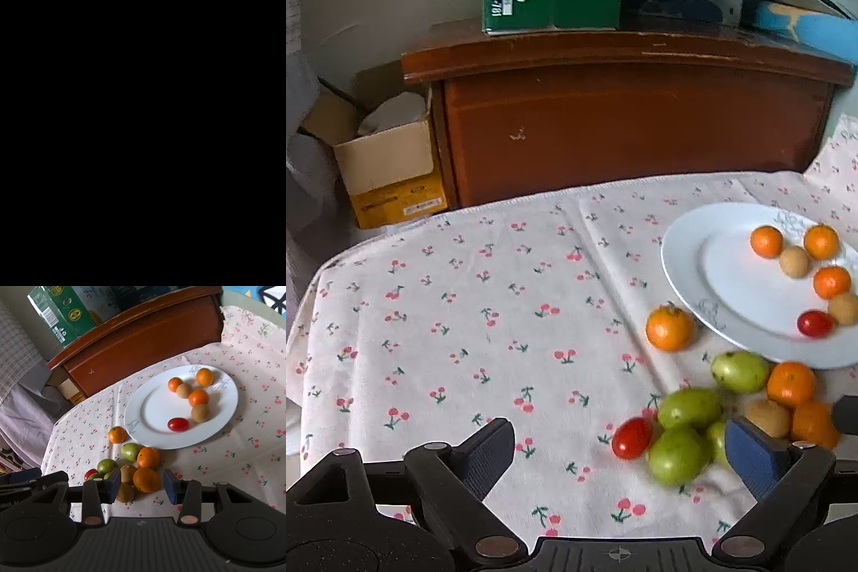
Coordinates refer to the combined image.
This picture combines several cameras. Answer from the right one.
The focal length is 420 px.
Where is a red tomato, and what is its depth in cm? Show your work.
Location: (632, 438)
Opposite edges: (616, 456), (649, 419)
Size in pixels = sqrt((649 - 616)^2 + (456 - 419)^2) = 50 px
Physical size ≈ 2.7 cm
Depth = focal length * physical size / size in pixels = 420 * 2.7 / 50 = 22.7 cm
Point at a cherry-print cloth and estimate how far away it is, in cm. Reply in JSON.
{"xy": [463, 305], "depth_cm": 29.9}
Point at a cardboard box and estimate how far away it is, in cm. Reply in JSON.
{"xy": [390, 171], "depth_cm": 43.3}
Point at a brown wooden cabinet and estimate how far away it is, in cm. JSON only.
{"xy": [620, 115], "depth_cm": 37.2}
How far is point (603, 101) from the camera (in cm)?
35.4
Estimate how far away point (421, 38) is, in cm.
33.2
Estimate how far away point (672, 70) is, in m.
0.349
